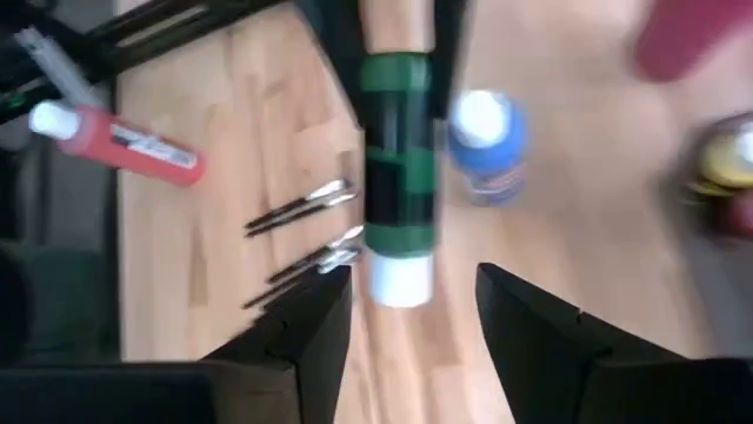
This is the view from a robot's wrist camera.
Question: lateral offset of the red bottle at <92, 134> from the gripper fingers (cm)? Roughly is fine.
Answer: 28 centimetres to the left to line up with the red bottle at <92, 134>.

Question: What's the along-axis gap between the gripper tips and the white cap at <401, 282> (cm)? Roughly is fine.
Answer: Around 4 centimetres forward.

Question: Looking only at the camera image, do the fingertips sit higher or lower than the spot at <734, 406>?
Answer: The fingertips are higher in the camera image.

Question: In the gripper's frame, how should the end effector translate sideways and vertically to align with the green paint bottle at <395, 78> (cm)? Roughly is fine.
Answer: Aligning the claw with the green paint bottle at <395, 78> in the end effector's frame takes 1 centimetre to the left and 5 centimetres up.

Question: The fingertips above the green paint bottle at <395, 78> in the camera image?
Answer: No.

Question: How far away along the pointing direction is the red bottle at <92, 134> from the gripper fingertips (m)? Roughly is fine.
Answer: Still 0.25 metres.

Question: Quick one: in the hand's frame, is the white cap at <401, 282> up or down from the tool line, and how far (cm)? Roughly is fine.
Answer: The TCP, moving up or down in gripper coordinates to center on the white cap at <401, 282>, needs to go 3 centimetres down.

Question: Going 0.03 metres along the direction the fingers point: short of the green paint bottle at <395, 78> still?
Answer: yes

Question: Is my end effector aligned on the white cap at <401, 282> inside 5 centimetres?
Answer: yes

